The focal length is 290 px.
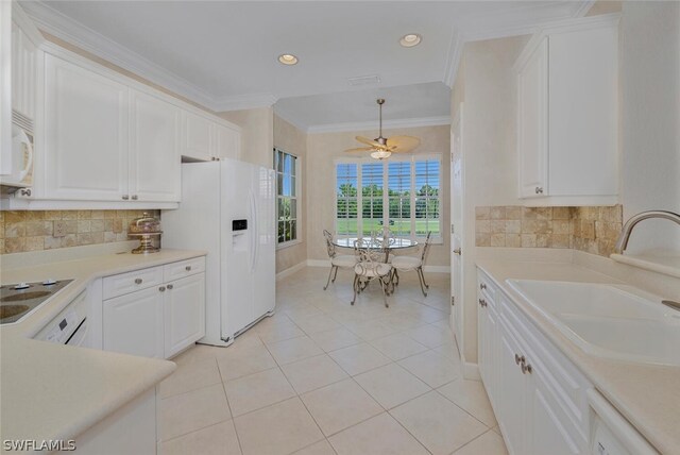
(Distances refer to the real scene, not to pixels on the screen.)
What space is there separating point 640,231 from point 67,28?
396 centimetres

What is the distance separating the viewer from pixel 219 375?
225 cm

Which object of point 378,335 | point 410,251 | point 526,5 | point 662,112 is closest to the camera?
point 662,112

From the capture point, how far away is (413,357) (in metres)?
2.52

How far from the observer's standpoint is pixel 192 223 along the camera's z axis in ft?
9.20

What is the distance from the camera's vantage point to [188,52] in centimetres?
265

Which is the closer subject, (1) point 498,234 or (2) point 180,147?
(1) point 498,234

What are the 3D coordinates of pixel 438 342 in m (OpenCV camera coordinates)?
(0.95, 1.11, 2.78)

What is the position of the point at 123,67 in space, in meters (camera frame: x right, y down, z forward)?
(-1.98, -1.46, 2.64)

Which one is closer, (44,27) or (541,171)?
(541,171)

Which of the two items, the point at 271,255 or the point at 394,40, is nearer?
the point at 394,40

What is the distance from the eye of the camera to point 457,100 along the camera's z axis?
2.69 m

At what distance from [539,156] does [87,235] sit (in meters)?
3.38

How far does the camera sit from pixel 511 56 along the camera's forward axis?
7.11 ft

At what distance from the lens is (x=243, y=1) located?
202 cm

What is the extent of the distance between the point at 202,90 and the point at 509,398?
402cm

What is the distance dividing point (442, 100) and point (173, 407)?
493cm

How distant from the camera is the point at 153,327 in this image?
7.29 ft

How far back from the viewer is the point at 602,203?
1.65 m

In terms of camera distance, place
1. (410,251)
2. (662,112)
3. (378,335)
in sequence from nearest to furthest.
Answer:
(662,112), (378,335), (410,251)

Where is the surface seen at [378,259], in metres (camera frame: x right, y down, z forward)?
(0.58, 0.48, 4.29)

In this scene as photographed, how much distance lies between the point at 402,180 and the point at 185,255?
14.3 ft

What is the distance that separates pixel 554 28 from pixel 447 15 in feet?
2.63
